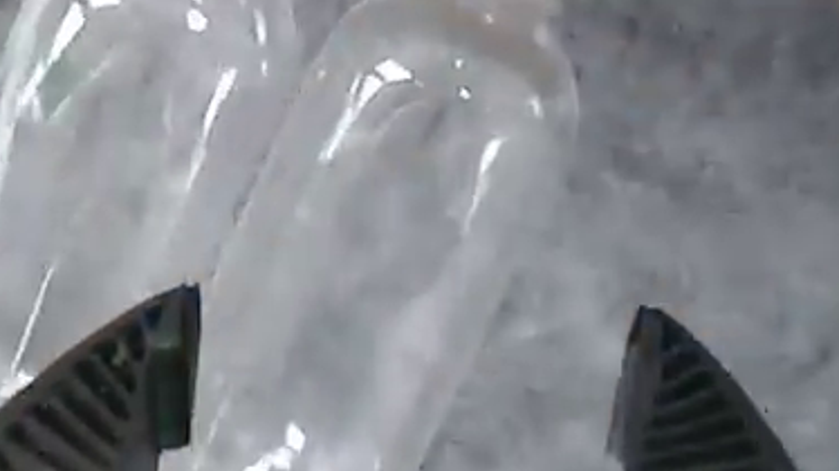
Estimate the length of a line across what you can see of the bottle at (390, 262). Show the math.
Physical size ~ 4.7 cm
Opposite edges: (253, 197), (493, 312)
Size in the image = sqrt((493 - 253)**2 + (312 - 197)**2) = 266 px
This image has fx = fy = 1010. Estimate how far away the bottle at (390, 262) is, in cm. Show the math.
Distance = focal length * physical size / size in the image = 1010 * 4.7 / 266 = 17.8 cm
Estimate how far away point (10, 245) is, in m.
0.180
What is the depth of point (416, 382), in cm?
18.1
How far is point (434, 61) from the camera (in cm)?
17.7
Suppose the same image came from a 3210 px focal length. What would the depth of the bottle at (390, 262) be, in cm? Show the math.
Distance = focal length * physical size / size in the image = 3210 * 4.7 / 266 = 56.7 cm
